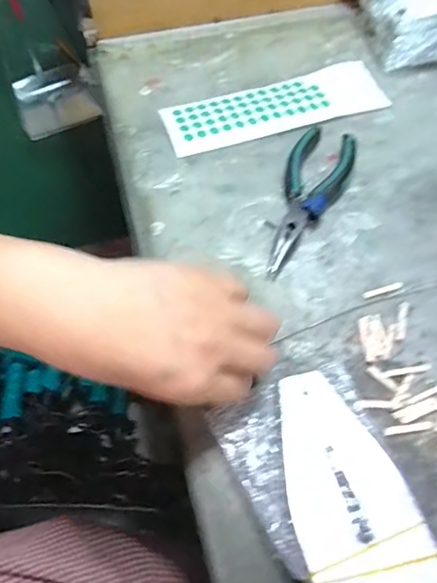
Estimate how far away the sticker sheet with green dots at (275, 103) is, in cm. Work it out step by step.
Edges: (166, 131), (375, 80)
Physical size parallel to the image plane ≈ 21.5 cm
Size in the image = √((375 - 166)² + (131 - 80)²) = 215 px
Focal length ≈ 440 px
Depth = focal length × physical size / size in the image = 440 × 21.5 / 215 = 44.0 cm
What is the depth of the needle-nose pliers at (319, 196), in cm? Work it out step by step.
Edges: (319, 127), (269, 279)
Physical size parallel to the image plane ≈ 13.5 cm
Size in the image = √((319 - 269)² + (279 - 127)²) = 160 px
Depth = focal length × physical size / size in the image = 440 × 13.5 / 160 = 37.1 cm
